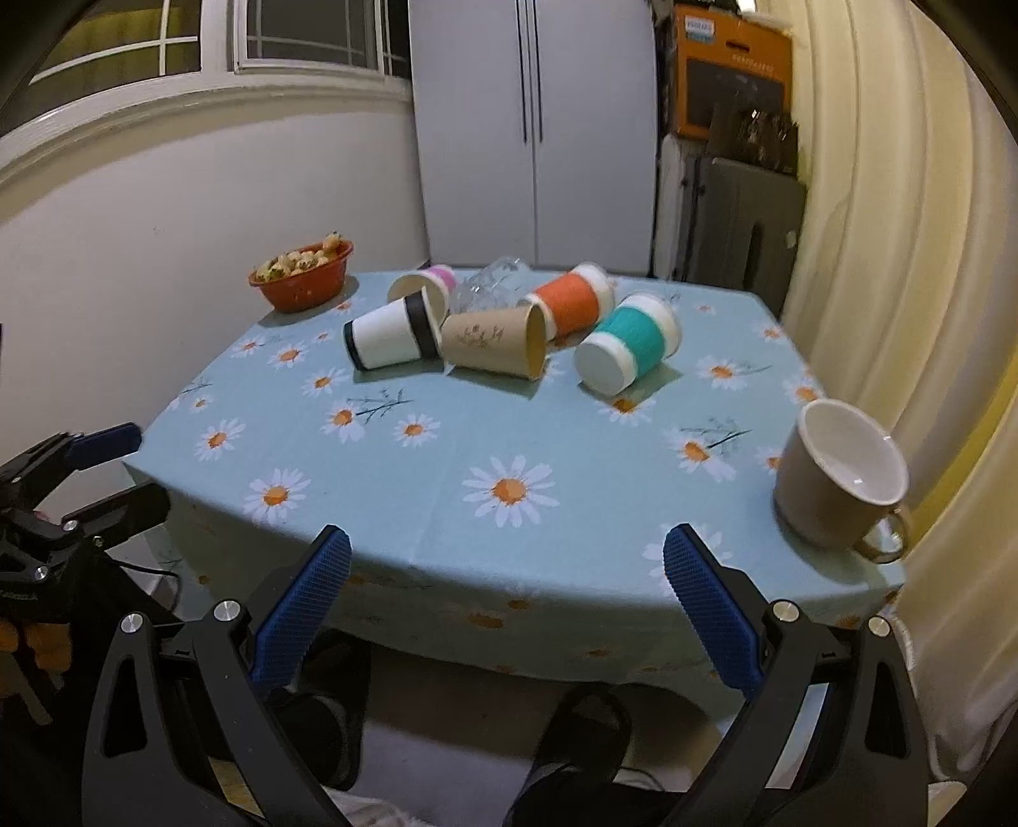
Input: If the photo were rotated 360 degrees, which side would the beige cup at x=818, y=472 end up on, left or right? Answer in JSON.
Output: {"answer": "right"}
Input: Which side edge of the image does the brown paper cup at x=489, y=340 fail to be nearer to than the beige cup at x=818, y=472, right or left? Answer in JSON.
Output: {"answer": "right"}
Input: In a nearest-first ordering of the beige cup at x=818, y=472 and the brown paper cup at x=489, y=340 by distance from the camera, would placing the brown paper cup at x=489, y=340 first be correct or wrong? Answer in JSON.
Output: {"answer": "wrong"}
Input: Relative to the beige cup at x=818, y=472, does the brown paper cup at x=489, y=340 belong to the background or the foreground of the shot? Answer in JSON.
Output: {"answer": "the background"}
